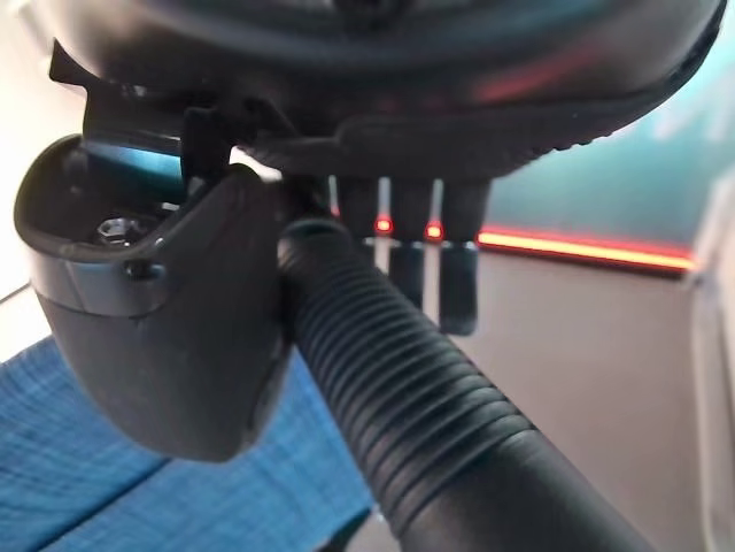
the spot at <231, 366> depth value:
7.2 centimetres
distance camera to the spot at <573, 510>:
5.0 centimetres
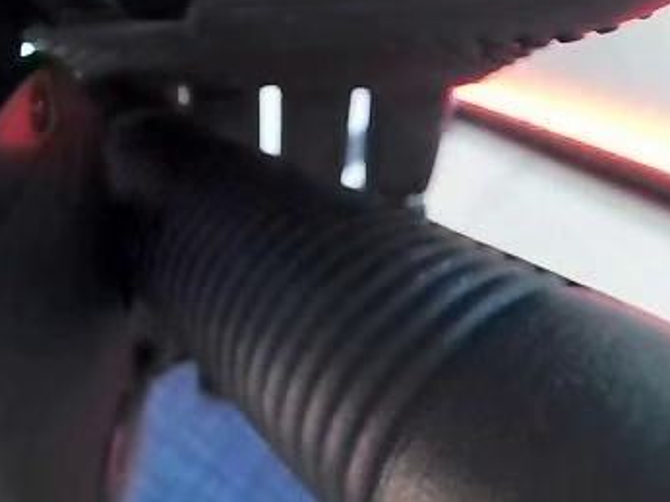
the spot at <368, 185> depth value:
12.2 centimetres
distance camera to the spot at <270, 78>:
7.9 centimetres
